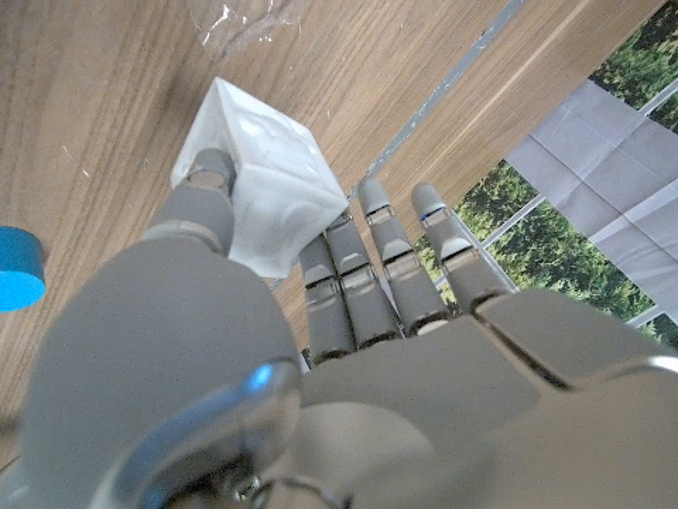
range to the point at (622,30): 43 centimeters
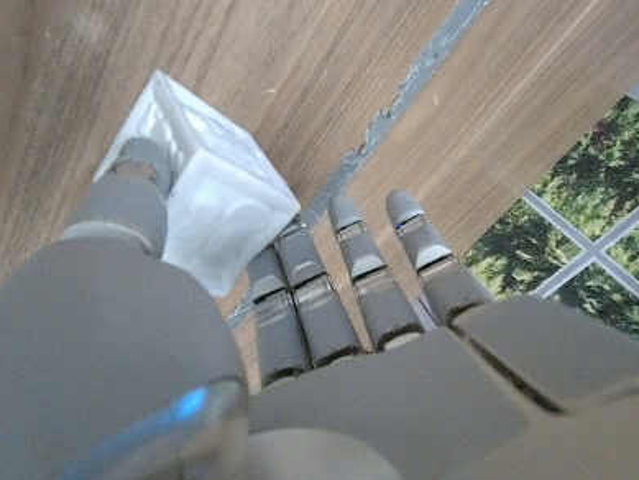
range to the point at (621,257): 36 centimeters
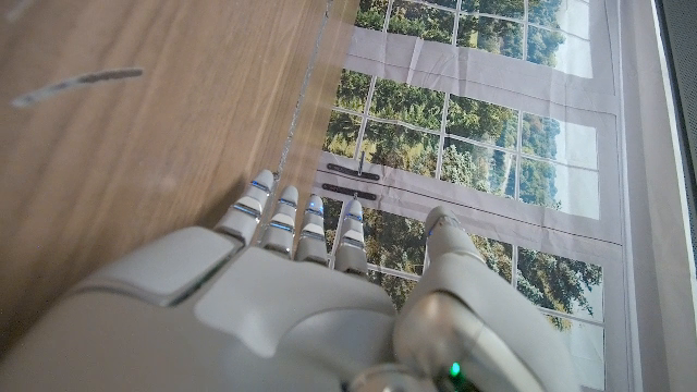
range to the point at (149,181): 10 centimeters
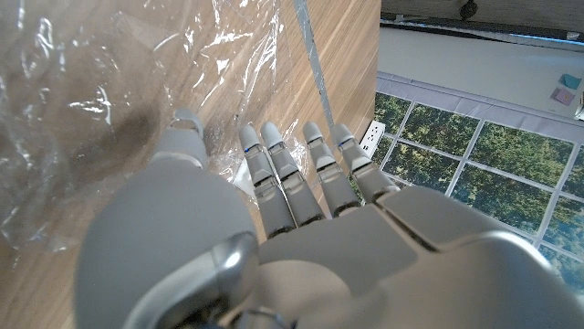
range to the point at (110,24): 11 centimeters
